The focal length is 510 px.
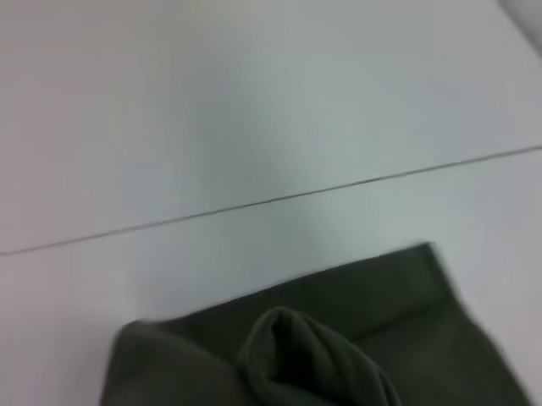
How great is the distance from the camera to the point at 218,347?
39.5 centimetres

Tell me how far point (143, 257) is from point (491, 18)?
71.2 cm

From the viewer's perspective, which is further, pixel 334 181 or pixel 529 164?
pixel 529 164

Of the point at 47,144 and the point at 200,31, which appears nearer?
the point at 47,144

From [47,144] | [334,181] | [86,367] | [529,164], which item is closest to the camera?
[86,367]

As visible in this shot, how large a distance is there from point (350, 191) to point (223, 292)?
18.4cm

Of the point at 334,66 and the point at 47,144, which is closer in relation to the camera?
the point at 47,144

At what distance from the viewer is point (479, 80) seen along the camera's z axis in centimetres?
72.4

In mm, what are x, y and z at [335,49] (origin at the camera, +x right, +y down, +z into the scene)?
(88, -195, 648)

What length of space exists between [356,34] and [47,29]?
37.9cm

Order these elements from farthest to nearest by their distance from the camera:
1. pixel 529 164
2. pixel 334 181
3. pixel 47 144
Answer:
pixel 529 164 → pixel 334 181 → pixel 47 144

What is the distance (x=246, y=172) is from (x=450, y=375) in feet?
0.841

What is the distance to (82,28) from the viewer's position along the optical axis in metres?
0.518

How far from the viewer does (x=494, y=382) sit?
18.18 inches

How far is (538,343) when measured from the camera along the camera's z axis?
1.670 ft

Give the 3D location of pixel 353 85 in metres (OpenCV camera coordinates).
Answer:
(0.106, -0.144, 0.623)

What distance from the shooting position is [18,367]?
0.345 m

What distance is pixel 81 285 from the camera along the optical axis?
1.267 feet

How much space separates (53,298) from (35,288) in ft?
0.046

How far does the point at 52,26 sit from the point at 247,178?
0.788 ft

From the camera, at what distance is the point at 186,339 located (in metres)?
0.389

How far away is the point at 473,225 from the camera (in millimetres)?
565

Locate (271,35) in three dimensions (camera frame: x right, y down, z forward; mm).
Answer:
(7, -202, 618)
